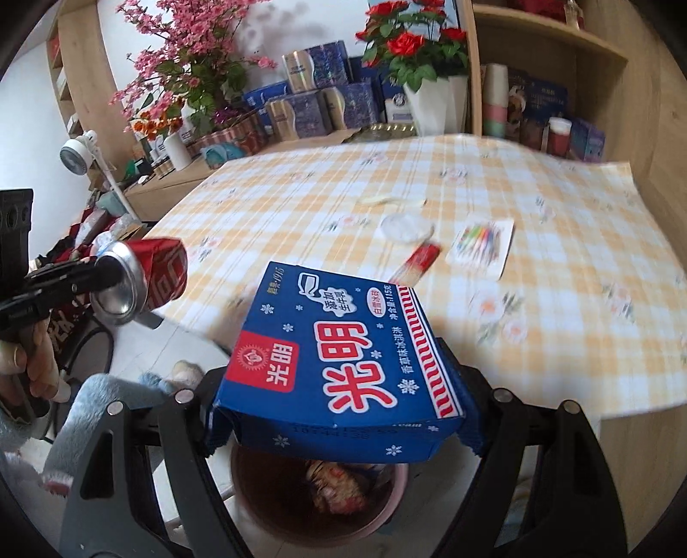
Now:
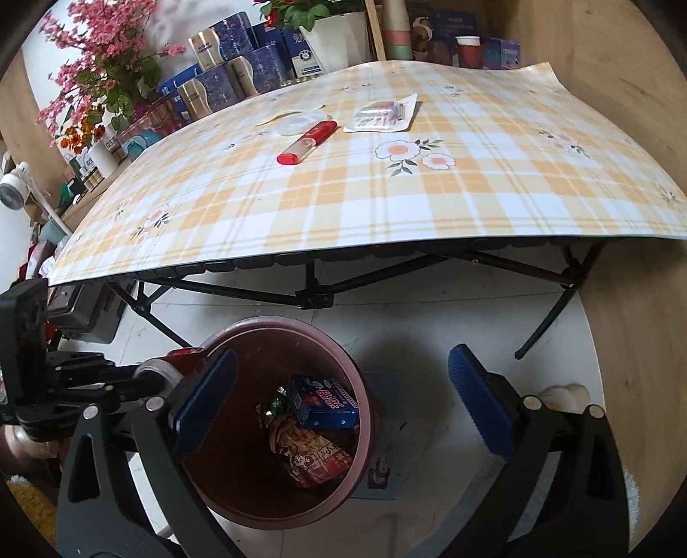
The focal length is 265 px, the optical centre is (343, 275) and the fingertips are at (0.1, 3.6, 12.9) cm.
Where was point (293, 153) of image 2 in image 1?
[405, 286]
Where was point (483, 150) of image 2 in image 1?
[552, 318]
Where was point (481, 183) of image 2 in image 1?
[539, 362]
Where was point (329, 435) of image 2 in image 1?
[358, 479]
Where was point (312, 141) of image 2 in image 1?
[420, 269]
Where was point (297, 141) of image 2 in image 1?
[406, 264]
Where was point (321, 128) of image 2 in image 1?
[428, 253]
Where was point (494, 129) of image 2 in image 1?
[567, 286]
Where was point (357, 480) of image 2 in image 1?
[376, 528]
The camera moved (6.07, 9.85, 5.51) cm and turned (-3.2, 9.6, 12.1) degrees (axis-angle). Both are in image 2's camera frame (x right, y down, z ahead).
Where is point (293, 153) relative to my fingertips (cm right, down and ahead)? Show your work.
Same point in image 1: (405, 286)
Lens distortion: too large to triangulate
Depth by eye ≈ 22.2 cm
Right of the camera ≈ -4.6 cm
Down from the camera ≈ -11.1 cm
Offset = (right, down, depth) - fingertips = (-4.6, -11.1, 22.2) - (0.1, 3.6, 12.9) = (-4.7, -14.7, 9.3) cm
If I closed now, would that point be between the fingertips? no
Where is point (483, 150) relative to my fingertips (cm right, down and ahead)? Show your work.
Same point in image 1: (552, 318)
Lens distortion: too large to triangulate
Depth by eye ≈ 18.7 cm
Right of the camera ≈ 12.1 cm
Down from the camera ≈ -10.8 cm
Offset = (right, down, depth) - fingertips = (12.1, -10.8, 18.7) - (0.1, 3.6, 12.9) = (12.0, -14.4, 5.8) cm
If I closed now, would that point be between the fingertips? no
